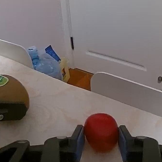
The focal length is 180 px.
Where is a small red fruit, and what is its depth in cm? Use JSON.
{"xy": [101, 131], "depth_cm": 12.7}
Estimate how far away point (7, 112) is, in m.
0.139
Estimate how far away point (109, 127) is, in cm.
12.9
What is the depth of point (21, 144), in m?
0.086
